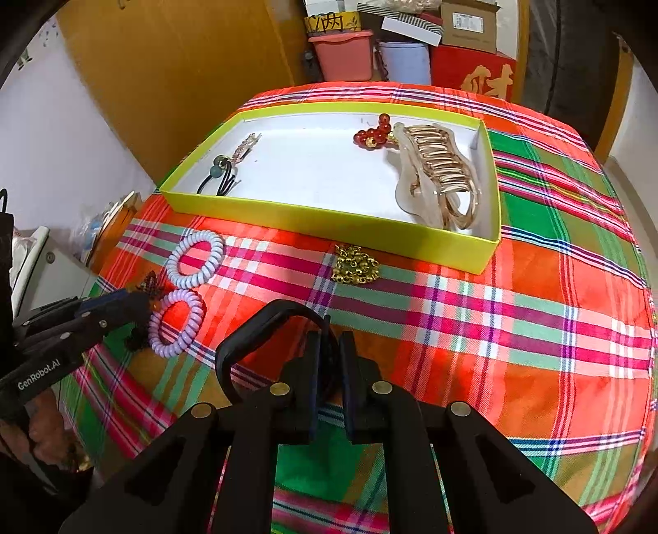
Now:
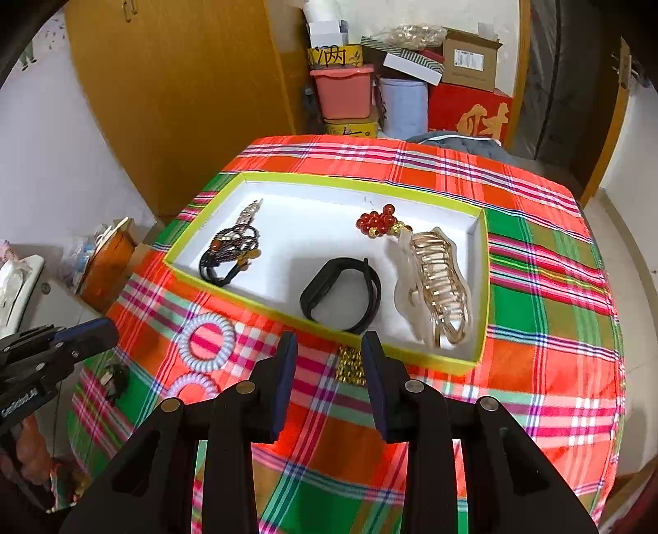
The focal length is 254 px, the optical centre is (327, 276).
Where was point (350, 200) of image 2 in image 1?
[346, 124]
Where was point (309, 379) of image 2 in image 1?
[302, 282]
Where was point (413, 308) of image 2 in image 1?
[415, 199]
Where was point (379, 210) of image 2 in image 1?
[376, 126]
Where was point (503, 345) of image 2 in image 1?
[523, 246]
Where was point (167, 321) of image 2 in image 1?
[160, 250]
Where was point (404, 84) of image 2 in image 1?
[403, 46]
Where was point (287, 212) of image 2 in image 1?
[285, 140]
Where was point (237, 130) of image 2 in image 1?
[238, 97]
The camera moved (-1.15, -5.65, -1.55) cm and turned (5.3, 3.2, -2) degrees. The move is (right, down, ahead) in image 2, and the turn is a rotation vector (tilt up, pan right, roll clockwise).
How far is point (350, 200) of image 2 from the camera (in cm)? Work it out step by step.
Same point in image 1: (346, 124)
Lens distortion: too large to triangulate
Estimated depth ≈ 25.8 cm
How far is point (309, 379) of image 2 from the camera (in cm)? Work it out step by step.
Same point in image 1: (302, 282)
Lens distortion: too large to triangulate
Estimated depth ≈ 16.9 cm
